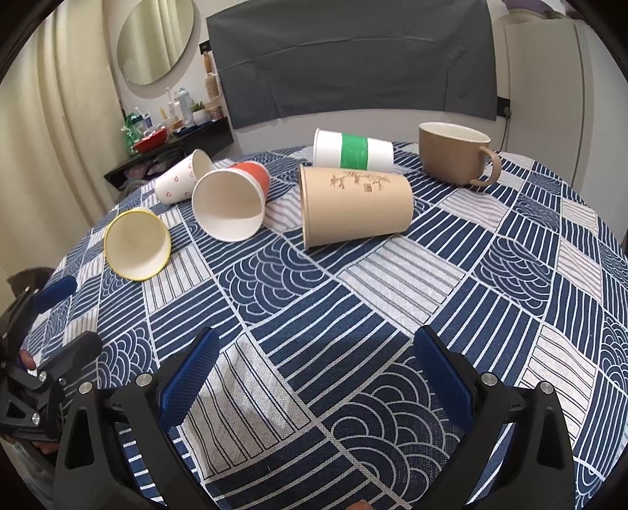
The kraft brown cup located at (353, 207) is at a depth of 168 millimeters.
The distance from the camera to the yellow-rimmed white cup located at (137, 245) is 209 millimeters.
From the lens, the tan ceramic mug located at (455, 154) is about 225 millimeters away.
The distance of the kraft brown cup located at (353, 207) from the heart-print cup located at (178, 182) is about 283 millimeters.
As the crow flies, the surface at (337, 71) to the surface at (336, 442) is 1007 millimeters.
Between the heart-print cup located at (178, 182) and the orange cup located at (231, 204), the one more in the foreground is the orange cup.
